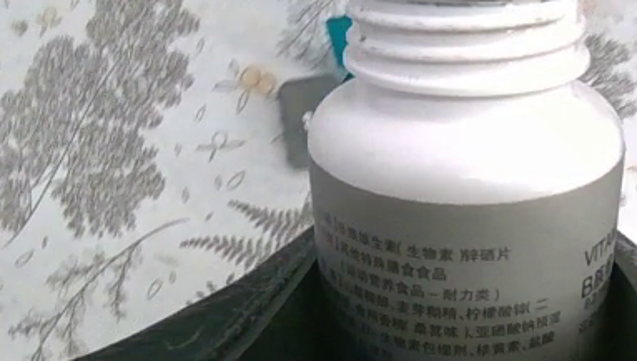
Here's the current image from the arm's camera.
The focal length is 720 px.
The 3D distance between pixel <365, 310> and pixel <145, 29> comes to 28.1 cm.
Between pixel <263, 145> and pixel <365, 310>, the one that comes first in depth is pixel <365, 310>.
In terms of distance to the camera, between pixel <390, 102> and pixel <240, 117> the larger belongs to pixel <240, 117>.
